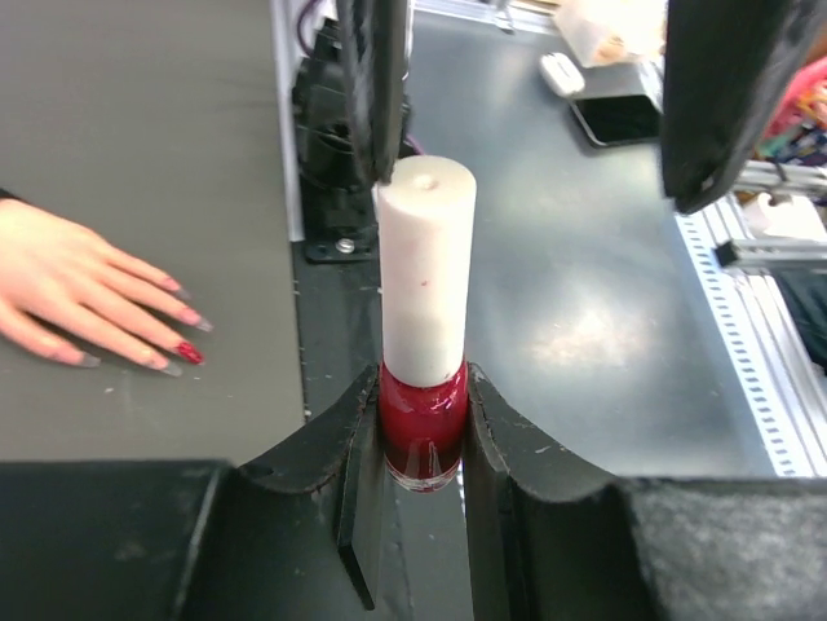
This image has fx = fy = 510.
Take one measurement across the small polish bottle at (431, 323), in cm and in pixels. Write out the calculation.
Real size ~ 1.5 cm
Edges: (383, 323), (464, 323)
Size in pixels = 464 - 383 = 81 px
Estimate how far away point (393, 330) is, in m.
0.09
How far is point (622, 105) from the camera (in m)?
0.67
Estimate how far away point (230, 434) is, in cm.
36.5
